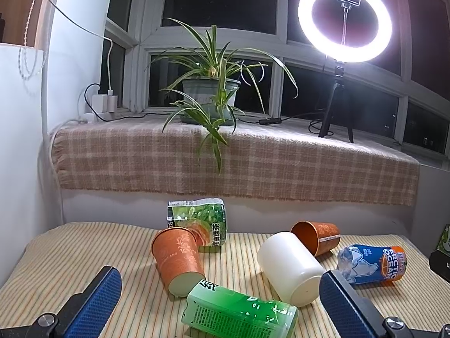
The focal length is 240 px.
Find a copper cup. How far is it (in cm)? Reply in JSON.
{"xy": [317, 235], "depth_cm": 36.9}
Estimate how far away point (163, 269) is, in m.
0.302
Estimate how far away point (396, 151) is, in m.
0.538
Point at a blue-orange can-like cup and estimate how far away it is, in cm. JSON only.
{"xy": [373, 266], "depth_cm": 30.9}
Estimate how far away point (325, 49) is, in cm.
47.6
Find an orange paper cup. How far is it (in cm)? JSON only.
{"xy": [178, 259], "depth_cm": 30.0}
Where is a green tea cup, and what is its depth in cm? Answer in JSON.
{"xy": [200, 221], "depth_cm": 38.1}
